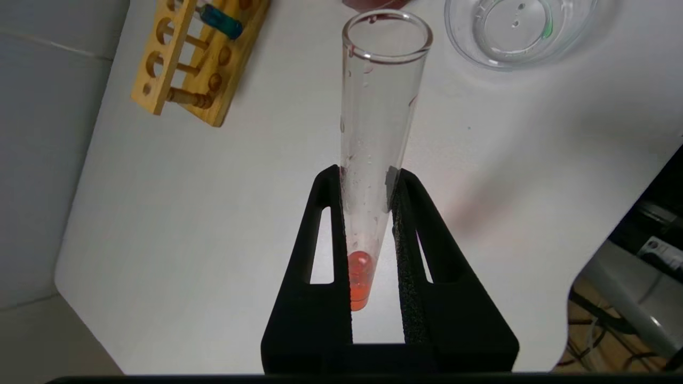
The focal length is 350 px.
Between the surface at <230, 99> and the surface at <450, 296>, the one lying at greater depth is the surface at <230, 99>.
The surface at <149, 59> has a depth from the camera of 31 cm.
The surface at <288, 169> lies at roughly 35 cm from the camera.
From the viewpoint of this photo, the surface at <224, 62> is 37 cm away.
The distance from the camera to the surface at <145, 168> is 45 cm.
